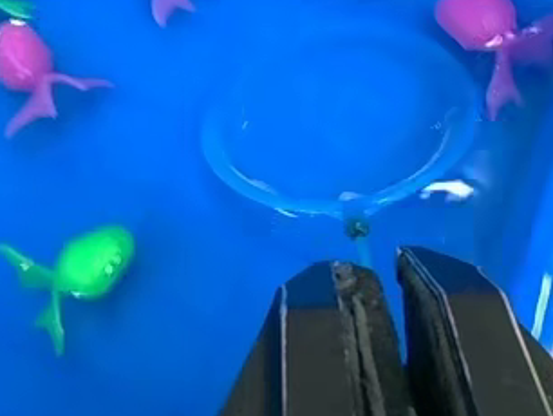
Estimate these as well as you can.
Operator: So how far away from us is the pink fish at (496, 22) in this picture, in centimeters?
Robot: It's roughly 19.3 centimeters from the lens.
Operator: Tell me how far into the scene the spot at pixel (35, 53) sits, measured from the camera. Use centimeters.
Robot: 21.4 centimeters from the camera.
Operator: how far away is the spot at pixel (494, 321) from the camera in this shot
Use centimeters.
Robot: The camera is 6.9 centimeters from the spot at pixel (494, 321).
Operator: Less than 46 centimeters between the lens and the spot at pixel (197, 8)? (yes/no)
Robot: Yes.
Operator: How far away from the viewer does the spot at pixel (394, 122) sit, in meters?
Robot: 0.195 meters.
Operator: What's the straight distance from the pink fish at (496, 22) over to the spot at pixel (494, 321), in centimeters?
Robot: Approximately 14.3 centimeters.
